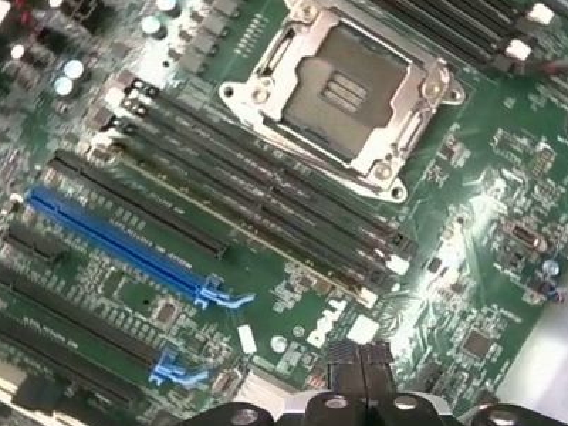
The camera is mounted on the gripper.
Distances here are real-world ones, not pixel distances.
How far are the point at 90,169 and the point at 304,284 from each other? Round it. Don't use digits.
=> eleven centimetres
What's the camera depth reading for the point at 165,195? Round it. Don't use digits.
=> twenty-seven centimetres
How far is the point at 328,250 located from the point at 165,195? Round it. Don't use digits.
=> eight centimetres
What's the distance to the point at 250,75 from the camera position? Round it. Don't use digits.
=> twenty-seven centimetres
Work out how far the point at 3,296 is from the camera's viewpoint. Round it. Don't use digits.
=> twenty-eight centimetres
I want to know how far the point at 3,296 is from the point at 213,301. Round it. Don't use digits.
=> ten centimetres
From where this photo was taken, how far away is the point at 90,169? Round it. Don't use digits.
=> twenty-six centimetres
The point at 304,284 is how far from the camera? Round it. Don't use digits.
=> twenty-eight centimetres
